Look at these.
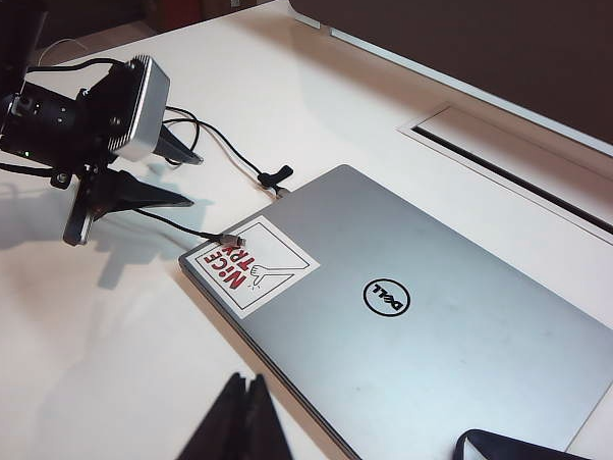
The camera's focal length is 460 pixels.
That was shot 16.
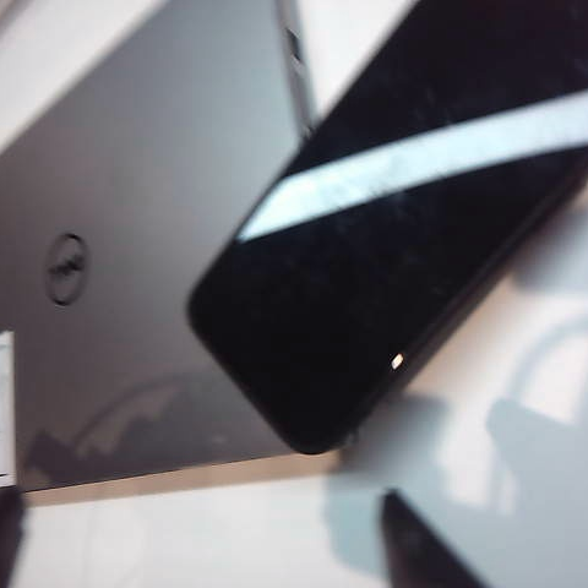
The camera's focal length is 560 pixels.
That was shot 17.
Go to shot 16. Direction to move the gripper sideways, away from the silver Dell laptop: left.
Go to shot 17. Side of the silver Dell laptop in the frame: left.
